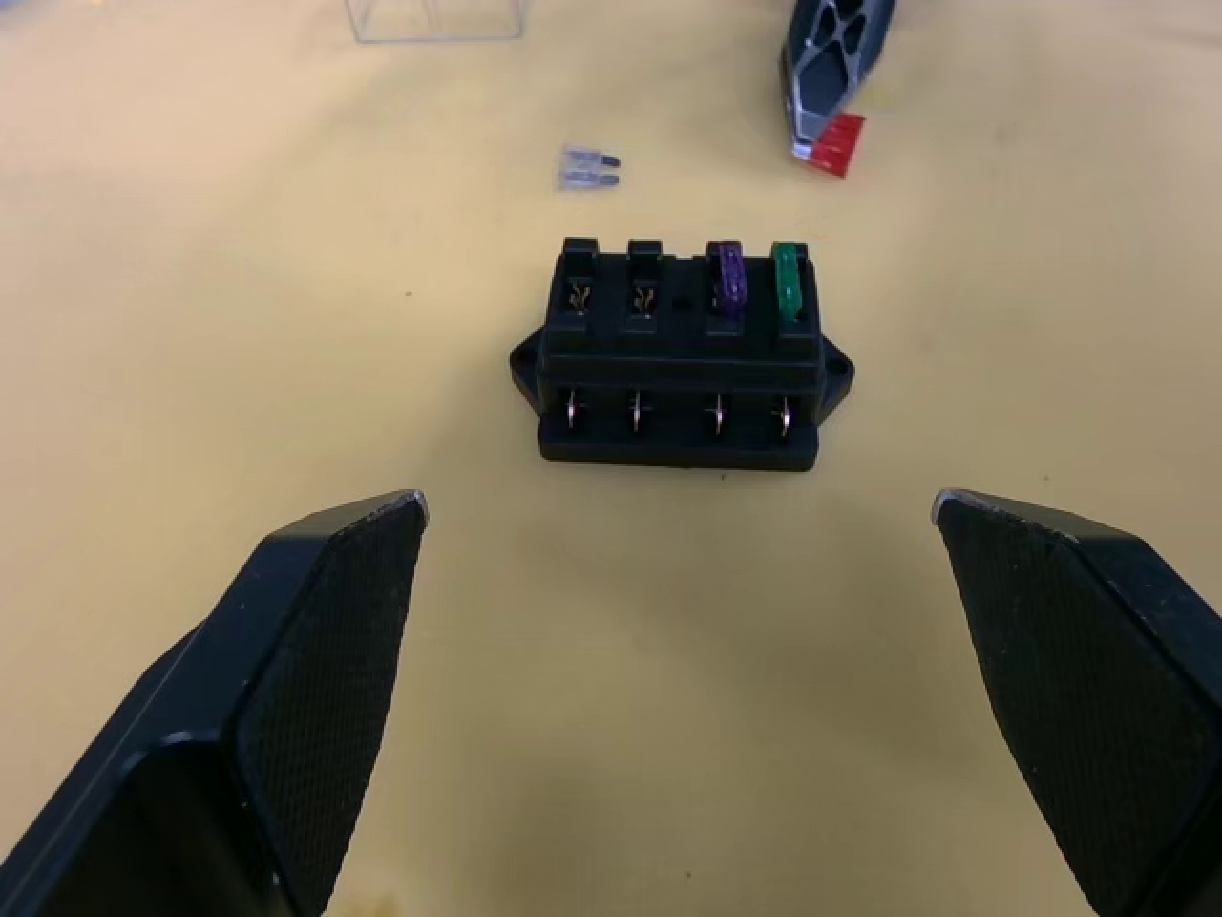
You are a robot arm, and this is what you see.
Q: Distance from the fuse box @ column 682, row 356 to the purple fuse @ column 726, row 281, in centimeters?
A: I get 1.8 cm.
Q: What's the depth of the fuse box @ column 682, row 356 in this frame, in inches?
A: Looks like 6.3 in.
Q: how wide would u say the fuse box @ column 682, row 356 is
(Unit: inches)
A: Somewhere near 1.9 in.
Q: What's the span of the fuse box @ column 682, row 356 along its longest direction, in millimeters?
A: 82 mm.
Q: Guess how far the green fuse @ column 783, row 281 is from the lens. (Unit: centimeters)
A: It's 16.2 cm away.
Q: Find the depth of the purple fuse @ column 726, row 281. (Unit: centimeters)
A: Around 16.1 cm.
